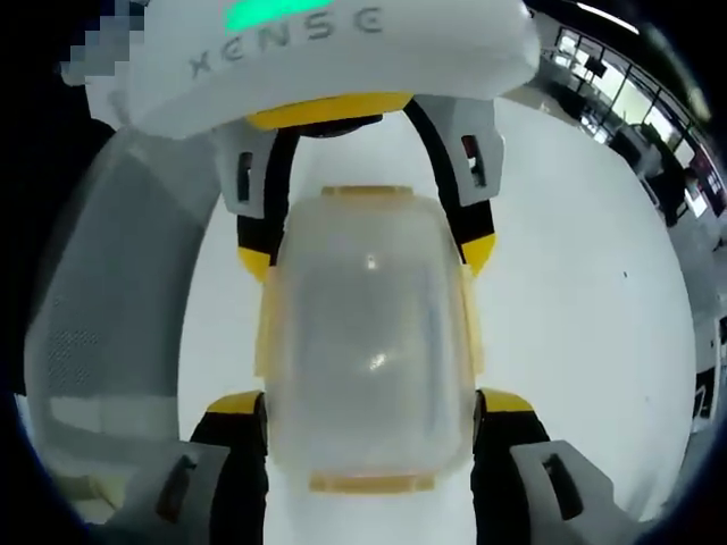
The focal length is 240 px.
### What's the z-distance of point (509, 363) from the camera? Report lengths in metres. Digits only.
0.18

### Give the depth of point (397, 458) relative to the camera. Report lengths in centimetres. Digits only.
12

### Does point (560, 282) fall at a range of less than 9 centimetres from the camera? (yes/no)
No.

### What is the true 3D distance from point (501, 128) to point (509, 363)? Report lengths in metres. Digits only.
0.41

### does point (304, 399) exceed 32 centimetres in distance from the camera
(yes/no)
No.

